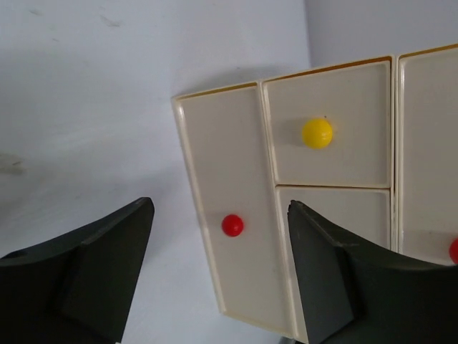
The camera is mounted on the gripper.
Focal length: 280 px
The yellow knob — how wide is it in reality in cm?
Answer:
1.9 cm
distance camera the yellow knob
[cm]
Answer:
17.7 cm
